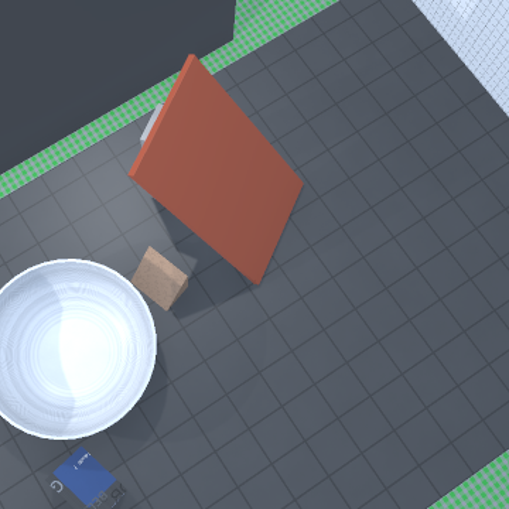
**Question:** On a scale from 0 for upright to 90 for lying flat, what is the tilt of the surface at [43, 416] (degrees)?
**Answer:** 44°

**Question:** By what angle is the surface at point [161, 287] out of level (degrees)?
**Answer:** 52°

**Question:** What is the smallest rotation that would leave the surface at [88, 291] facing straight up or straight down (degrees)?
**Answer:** 39°

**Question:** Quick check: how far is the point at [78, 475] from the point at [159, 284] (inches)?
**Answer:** 8.5 in

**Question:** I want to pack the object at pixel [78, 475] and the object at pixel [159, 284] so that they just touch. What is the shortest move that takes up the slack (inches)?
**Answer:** 6.7 in

